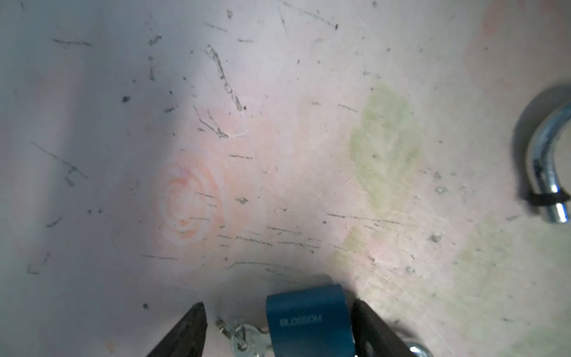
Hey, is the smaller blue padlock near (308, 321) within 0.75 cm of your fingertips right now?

No

